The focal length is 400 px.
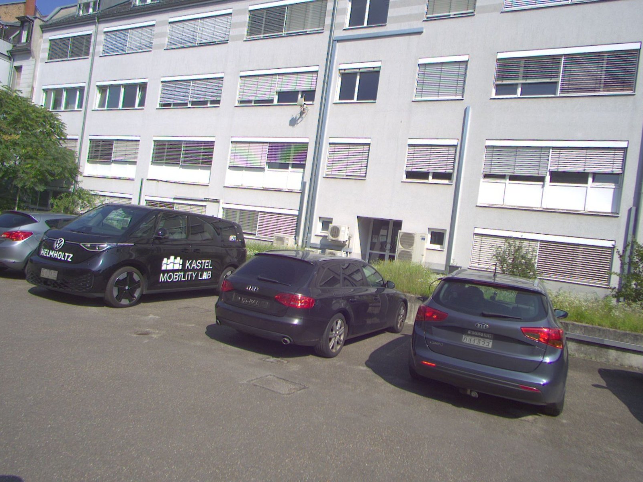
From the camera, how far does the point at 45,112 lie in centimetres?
2190

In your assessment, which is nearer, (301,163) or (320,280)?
(320,280)

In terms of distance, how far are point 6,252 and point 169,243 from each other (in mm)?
3356

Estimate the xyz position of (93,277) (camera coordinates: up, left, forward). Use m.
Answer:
(-0.60, 3.84, 6.88)

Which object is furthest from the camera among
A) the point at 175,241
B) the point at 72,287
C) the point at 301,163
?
the point at 301,163

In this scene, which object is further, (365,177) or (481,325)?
(365,177)

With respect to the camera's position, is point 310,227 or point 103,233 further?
point 310,227

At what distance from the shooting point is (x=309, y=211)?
16962mm

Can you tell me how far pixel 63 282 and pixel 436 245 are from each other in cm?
1163

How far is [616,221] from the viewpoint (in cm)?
1208

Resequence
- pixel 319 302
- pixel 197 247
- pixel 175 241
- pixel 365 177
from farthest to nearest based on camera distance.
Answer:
pixel 365 177 > pixel 197 247 > pixel 175 241 > pixel 319 302

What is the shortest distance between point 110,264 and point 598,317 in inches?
377

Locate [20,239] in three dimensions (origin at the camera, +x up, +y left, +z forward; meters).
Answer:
(0.02, 6.17, 8.48)

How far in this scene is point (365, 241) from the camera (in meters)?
17.1

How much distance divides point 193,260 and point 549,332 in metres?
7.05

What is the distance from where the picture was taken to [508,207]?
1348 centimetres

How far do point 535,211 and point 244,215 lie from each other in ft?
39.9

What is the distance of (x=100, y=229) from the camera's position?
24.7ft

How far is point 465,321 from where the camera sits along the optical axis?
164 inches

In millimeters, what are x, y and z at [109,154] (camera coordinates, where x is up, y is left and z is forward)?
(5222, 13223, 25705)

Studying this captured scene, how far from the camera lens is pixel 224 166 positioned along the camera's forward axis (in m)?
19.3

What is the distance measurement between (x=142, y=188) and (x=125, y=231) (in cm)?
1556

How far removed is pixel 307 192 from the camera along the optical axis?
676 inches
